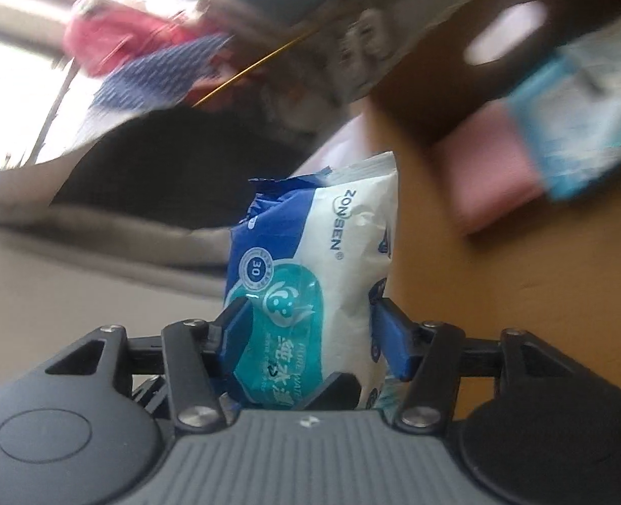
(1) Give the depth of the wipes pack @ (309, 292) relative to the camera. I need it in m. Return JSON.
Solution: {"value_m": 0.132}
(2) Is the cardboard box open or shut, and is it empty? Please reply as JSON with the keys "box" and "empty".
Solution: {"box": "open", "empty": false}
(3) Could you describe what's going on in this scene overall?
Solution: A gripper is holding a white, blue and teal ZONSEN packet between its two fingers. Beside it is a brown cardboard box containing a pink item and a blue-and-white one. The background is blurry, with pink and patterned blue fabric near a bright area at the upper left.
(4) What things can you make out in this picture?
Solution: I can see a dark gripper, a small printed packet, a brown cardboard box with a few items inside, and some blurry fabric in the background.
